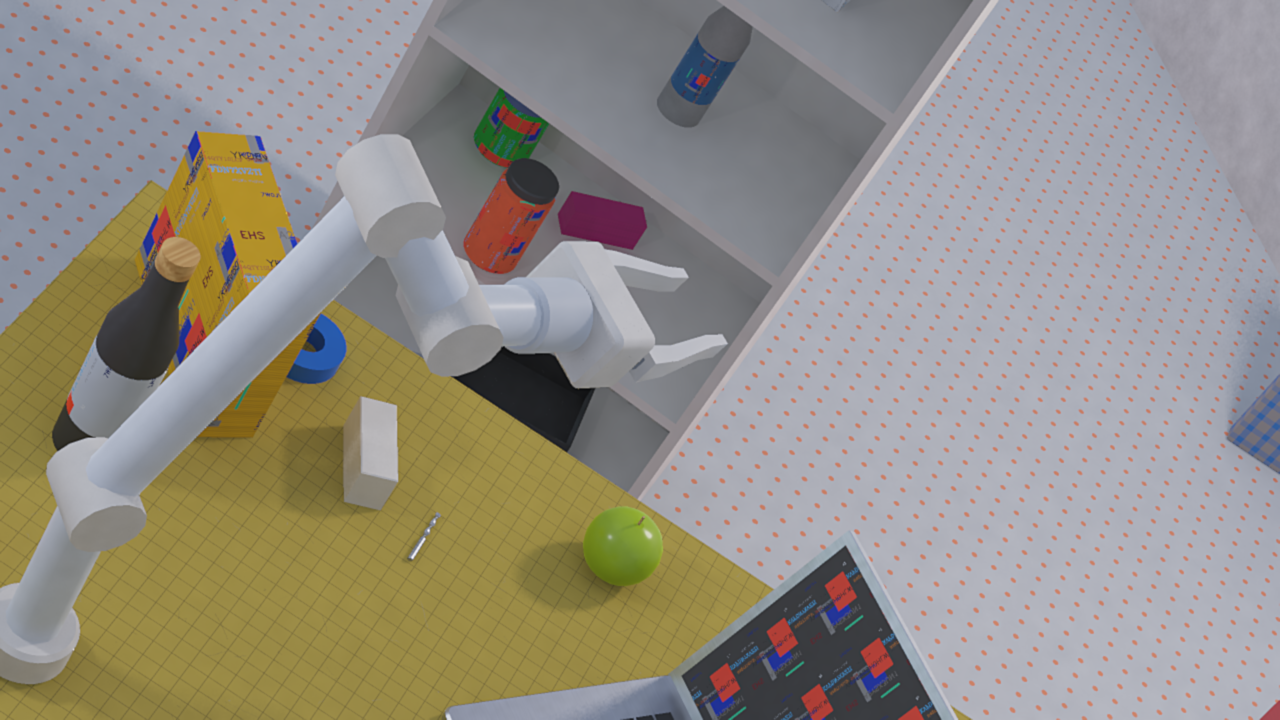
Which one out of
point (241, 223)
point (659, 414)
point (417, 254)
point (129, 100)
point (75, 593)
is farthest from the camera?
point (129, 100)

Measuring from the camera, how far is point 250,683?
84.99 inches

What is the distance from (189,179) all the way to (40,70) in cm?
165.4

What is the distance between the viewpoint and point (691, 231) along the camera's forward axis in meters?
3.738

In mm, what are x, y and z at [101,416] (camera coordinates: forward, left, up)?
(2182, 420, -44)

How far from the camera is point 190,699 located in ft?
6.967

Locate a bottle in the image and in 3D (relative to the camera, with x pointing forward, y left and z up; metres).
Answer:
(129, 350), at (2.133, 0.389, 0.007)

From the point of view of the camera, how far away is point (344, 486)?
7.655 feet

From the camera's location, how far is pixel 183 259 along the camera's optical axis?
2093mm

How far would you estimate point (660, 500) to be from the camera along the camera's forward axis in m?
3.857

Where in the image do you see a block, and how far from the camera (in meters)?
(370,453), 2.317 meters

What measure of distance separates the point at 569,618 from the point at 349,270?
23.58 inches

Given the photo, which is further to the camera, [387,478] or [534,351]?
[387,478]

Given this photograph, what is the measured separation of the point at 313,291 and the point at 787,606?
1.998ft

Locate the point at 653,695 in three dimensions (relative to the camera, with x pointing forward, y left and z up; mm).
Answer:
(2320, -11, -278)

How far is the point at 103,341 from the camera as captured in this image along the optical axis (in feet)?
7.037

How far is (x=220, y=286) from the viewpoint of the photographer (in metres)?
2.247

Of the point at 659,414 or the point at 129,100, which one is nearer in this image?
the point at 659,414

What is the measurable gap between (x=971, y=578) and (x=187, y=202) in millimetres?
1979
